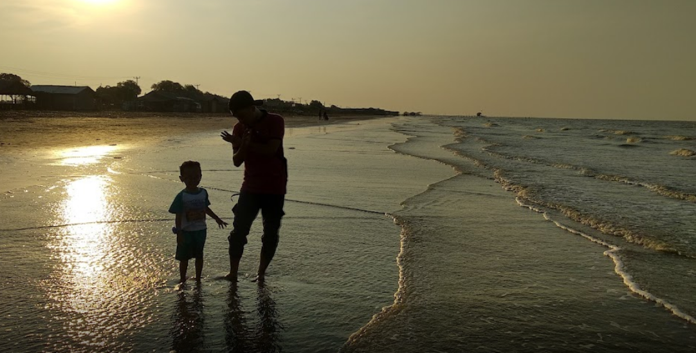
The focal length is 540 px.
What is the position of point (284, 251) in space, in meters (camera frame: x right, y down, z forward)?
(-0.61, 0.72, 5.17)

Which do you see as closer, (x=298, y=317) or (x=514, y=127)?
(x=298, y=317)

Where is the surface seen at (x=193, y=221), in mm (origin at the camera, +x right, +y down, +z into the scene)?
(-1199, 346, 4176)

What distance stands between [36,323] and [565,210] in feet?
22.1

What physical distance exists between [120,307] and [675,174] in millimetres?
14408

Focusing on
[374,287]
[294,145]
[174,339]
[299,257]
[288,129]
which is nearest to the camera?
[174,339]

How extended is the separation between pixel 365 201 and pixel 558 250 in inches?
130

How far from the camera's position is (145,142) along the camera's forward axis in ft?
66.8

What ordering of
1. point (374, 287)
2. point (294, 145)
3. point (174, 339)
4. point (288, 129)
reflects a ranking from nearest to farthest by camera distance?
point (174, 339), point (374, 287), point (294, 145), point (288, 129)

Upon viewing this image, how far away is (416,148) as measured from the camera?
21.3 metres

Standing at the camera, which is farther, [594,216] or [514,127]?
[514,127]

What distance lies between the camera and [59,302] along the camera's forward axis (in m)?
3.57

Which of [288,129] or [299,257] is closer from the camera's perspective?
[299,257]

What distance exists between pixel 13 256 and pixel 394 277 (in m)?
3.24

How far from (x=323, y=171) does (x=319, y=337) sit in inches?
349

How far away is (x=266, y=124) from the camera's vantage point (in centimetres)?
421

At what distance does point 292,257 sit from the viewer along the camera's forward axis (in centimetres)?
497

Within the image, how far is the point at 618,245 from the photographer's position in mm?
5793

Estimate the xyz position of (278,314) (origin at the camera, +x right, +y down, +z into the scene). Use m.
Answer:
(-0.45, 0.90, 3.52)

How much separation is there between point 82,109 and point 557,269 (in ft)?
232

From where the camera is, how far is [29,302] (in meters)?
3.54

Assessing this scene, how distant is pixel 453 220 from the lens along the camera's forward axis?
682cm

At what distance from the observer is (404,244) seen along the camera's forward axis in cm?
555
